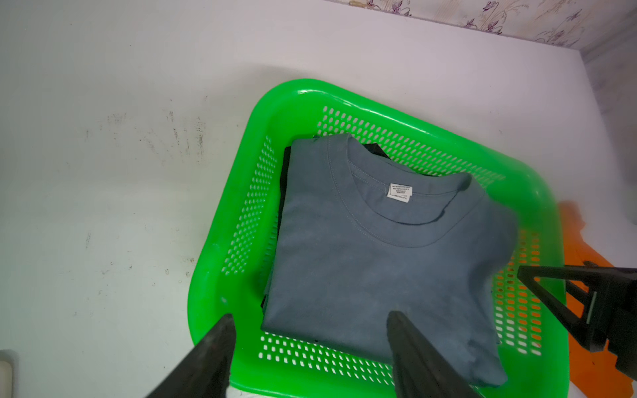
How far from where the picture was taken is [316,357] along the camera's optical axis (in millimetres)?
210

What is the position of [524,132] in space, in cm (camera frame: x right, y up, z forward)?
(39.0, 11.8, 42.9)

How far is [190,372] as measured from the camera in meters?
0.06

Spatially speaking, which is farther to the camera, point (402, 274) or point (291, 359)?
point (402, 274)

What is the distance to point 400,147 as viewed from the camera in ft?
0.91

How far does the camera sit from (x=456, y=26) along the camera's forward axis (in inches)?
18.81

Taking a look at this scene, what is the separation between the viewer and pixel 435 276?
0.27 meters

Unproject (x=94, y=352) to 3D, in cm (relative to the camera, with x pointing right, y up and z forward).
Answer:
(-22.7, -14.5, 22.4)

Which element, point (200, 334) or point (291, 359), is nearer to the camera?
point (200, 334)

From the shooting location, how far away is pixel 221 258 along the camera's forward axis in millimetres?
175

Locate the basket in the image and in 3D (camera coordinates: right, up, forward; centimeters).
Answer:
(310,93), at (-0.8, 10.0, 22.5)

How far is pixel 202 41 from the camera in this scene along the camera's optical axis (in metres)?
0.31

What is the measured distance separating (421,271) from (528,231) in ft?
0.47

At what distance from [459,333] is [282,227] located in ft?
0.76

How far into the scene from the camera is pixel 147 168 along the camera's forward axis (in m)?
0.27

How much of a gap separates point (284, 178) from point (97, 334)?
0.24 m

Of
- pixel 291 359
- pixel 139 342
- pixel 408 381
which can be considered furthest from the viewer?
pixel 139 342

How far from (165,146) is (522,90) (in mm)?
641
